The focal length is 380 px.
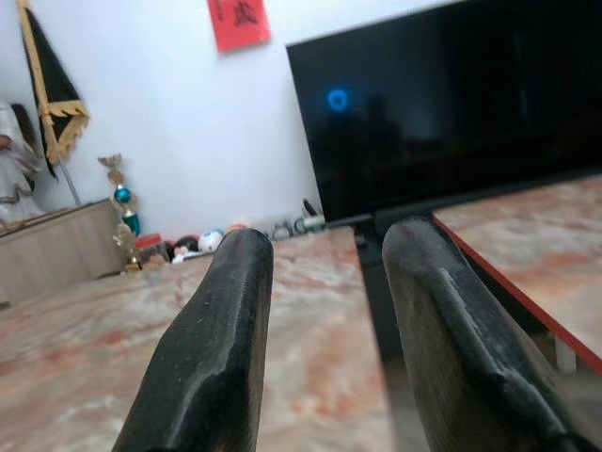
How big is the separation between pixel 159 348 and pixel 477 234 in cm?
73.1

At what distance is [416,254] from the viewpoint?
0.083m

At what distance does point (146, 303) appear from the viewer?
0.769 meters

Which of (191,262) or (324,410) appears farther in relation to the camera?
(191,262)

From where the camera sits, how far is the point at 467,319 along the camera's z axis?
0.061 meters

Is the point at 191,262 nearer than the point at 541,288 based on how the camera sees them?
No

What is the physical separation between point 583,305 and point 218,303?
48.8 centimetres

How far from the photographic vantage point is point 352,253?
75.1 cm

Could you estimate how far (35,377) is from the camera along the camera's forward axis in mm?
564

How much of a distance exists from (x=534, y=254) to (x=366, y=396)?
36.6 cm

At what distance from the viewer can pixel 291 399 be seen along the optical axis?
1.284ft

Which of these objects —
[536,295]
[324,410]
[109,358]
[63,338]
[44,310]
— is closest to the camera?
[324,410]

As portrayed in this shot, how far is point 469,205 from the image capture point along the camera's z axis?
34.42 inches

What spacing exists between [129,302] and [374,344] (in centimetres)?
56.9

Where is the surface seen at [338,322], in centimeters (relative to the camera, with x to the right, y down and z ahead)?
(4.9, 13.4, 51.6)

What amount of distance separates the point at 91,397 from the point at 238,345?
523 mm

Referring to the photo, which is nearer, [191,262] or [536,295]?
[536,295]

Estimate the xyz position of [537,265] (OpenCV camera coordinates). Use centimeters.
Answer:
(33.3, 5.7, 52.8)

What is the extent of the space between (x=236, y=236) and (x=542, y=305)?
46.1 centimetres

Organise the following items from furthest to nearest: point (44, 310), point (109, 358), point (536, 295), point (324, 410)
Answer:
1. point (44, 310)
2. point (109, 358)
3. point (536, 295)
4. point (324, 410)

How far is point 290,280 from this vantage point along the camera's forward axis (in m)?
0.700

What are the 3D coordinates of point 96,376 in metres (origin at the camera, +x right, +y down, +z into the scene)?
(-0.285, 0.210, 0.520)

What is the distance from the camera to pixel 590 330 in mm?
377
